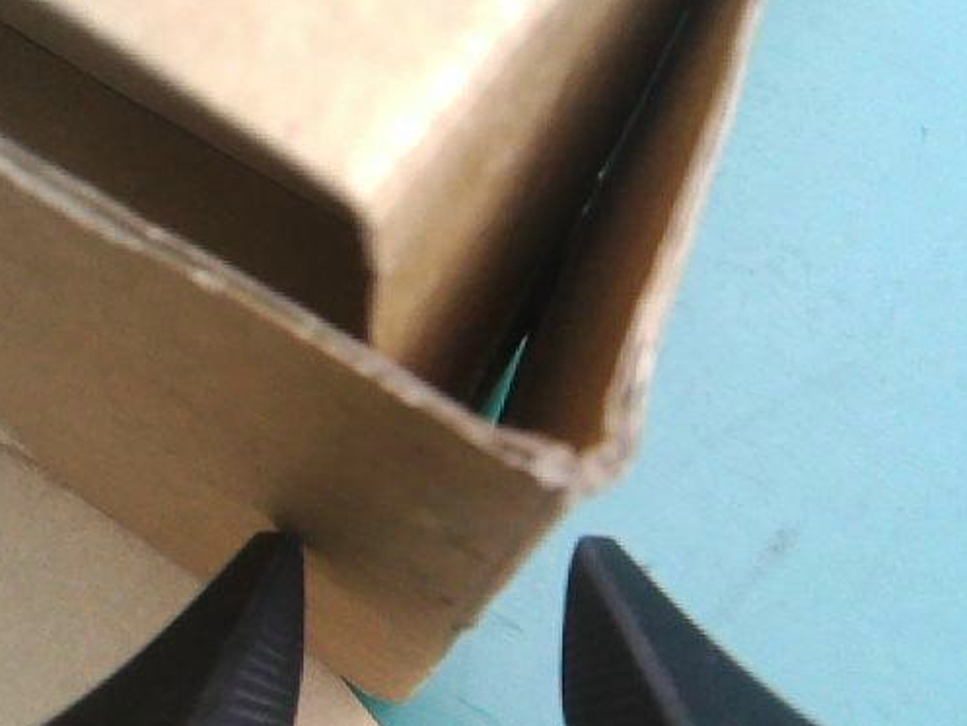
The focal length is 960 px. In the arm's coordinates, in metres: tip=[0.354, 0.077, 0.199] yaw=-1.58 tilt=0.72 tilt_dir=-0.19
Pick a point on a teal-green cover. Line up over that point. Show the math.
Teal-green cover: at (894, 318)
Going straight down, the gripper lands at: (404, 616)
Error right in the image ≈ 0.159 m
Error up in the image ≈ 0.097 m
Image right, in the arm's axes = (cos(yaw), sin(yaw)) = (cos(-1.58), sin(-1.58)) = (-0.009, -1.000)
Image up, in the arm's axes = (-sin(yaw), cos(yaw)) = (1.000, -0.009)
Move = error right × image right + error up × image up = 0.159 × (-0.009, -1.000) + 0.097 × (1.000, -0.009) = (0.096, -0.160) m
Goal = tip + move = (0.354, 0.077) + (0.096, -0.160) = (0.450, -0.083) m
Length of the move = √(0.096² + (-0.160)²) = 0.187 m
Lined up already (within 0.02 m)? 0.187 ≥ 0.02, so no
